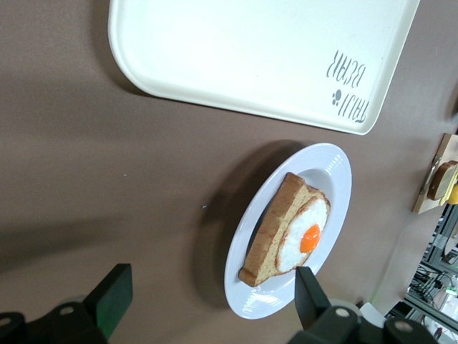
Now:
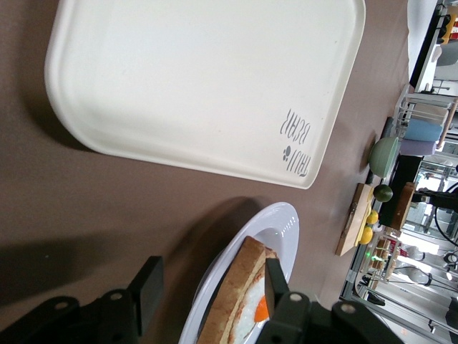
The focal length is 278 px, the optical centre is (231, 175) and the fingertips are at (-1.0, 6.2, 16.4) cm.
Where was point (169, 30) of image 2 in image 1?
out of view
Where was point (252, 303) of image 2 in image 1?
[297, 234]
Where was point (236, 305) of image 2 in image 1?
[279, 232]
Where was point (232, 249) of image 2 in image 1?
[272, 181]
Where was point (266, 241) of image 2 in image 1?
[313, 182]
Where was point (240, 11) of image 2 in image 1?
out of view
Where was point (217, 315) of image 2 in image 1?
[262, 238]
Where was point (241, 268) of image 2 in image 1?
[282, 199]
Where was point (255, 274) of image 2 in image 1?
[299, 208]
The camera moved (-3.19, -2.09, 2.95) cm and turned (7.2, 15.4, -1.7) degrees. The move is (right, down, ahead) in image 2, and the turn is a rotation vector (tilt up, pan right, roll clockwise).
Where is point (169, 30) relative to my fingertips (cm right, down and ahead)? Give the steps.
In image 1: out of view, so can't triangulate
Depth ≈ 15.5 cm
Right of the camera = (x − centre x) × depth / focal length = (169 − 231) × 15.5 / 278 = -3.5 cm
Down from the camera = (y − centre y) × depth / focal length = (30 − 175) × 15.5 / 278 = -8.1 cm
Offset = (right, down, depth) − fingertips = (-3.5, -8.1, 15.5) − (-1.0, 6.2, 16.4) = (-2.5, -14.3, -0.9) cm
Would closing now pinch that exact spot? no
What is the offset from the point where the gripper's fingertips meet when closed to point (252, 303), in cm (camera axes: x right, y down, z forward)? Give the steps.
In image 1: (297, 234)
Lens distortion: small
With the camera's turn undone = (297, 234) rotated by (-7.2, -15.4, 1.7) degrees = (220, 271)
Disparity in x = 220 − 252 = -32 px
Pixels from centre = 220 − 231 = -11 px
Depth = (focal length × move right − pixels from centre × move ahead) / disparity = (278 × (-3.19) − (-11) × 2.95) / (-32) = (-886.82 − (-32.45)) / (-32) = -854.37 / (-32) = 26.7 cm
Right of the camera = (x − centre x) × depth / focal length = (252 − 231) × 26.7 / 278 = 2.0 cm
Down from the camera = (y − centre y) × depth / focal length = (303 − 175) × 26.7 / 278 = 12.3 cm
Offset = (right, down, depth) − fingertips = (2.0, 12.3, 26.7) − (-1.0, 6.2, 16.4) = (3.0, 6.1, 10.3) cm
Would closing now pinch that exact spot? no
